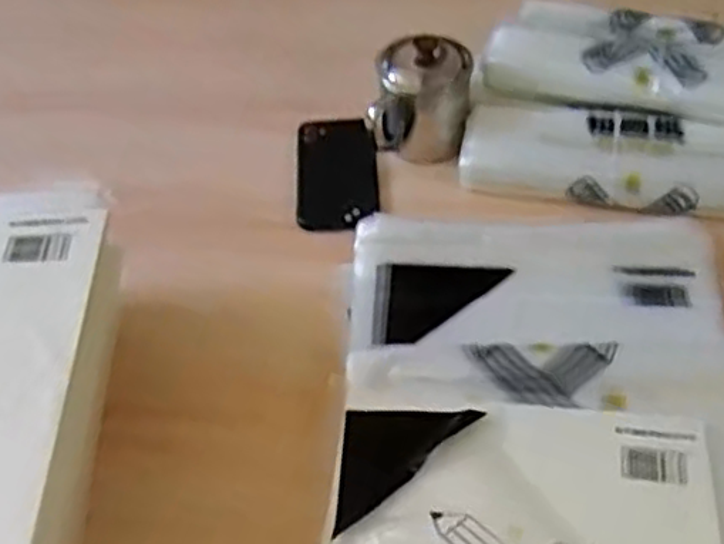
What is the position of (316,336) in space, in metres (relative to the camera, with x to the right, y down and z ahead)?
(-0.039, 0.055, 0.751)

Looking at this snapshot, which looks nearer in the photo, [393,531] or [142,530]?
[393,531]

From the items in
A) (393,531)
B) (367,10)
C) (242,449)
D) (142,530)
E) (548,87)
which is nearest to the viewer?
(393,531)

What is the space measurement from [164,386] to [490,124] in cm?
37.7

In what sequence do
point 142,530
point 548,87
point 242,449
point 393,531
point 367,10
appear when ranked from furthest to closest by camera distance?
point 367,10
point 548,87
point 242,449
point 142,530
point 393,531

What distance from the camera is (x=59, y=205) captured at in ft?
2.121

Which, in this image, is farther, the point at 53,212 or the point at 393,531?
the point at 53,212

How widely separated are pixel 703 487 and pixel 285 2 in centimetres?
71.9

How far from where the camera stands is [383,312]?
0.706m

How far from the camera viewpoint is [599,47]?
2.645 feet

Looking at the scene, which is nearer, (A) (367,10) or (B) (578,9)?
(B) (578,9)

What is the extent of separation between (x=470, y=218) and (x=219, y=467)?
299 millimetres

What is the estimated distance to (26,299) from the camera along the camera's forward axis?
57.5 cm

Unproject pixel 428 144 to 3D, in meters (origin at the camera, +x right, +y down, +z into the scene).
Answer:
(0.064, -0.121, 0.835)

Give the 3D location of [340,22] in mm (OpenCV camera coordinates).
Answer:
(-25, -288, 1015)

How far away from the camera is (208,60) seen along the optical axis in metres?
0.943

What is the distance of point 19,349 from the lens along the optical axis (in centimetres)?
54.9

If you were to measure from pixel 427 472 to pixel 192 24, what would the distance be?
606mm

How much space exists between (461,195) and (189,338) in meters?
0.277

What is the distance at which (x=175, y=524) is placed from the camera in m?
0.646

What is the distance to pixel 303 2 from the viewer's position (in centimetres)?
104.2

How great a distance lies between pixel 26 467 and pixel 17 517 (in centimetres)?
3.0

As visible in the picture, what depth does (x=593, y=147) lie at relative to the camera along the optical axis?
79.5cm
